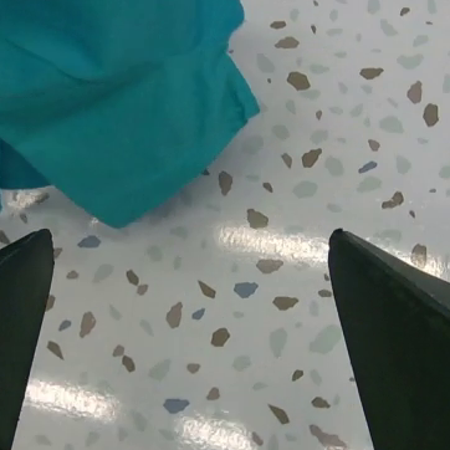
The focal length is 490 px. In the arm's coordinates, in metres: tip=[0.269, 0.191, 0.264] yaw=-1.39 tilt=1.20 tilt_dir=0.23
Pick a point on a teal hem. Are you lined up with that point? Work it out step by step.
Teal hem: pixel (60, 42)
Where the gripper would land if lowered straight down: (237, 306)
Gap right in the picture ≈ -0.079 m
Gap up in the picture ≈ 0.124 m
Picture right, in the arm's axes = (cos(yaw), sin(yaw)) = (cos(-1.39), sin(-1.39)) = (0.180, -0.984)
Picture up, in the arm's axes = (-sin(yaw), cos(yaw)) = (0.984, 0.180)
Move = gap right × picture right + gap up × picture up = -0.079 × (0.180, -0.984) + 0.124 × (0.984, 0.180) = (0.108, 0.100) m
Target = tip + move = (0.269, 0.191) + (0.108, 0.100) = (0.377, 0.291) m
Distance to move = √(0.108² + 0.100²) = 0.147 m
Lined up (within 0.02 m)? 0.147 ≥ 0.02, so no
